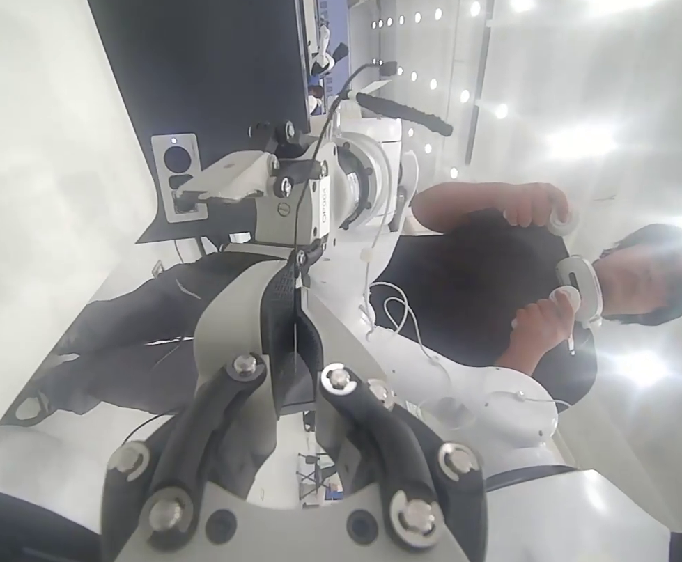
- point (99,446) or point (607,194) nearer to camera
= point (99,446)
- point (175,479) or point (513,20) nearer to camera
= point (175,479)
- point (25,173) or point (69,205) nearer to camera
= point (25,173)
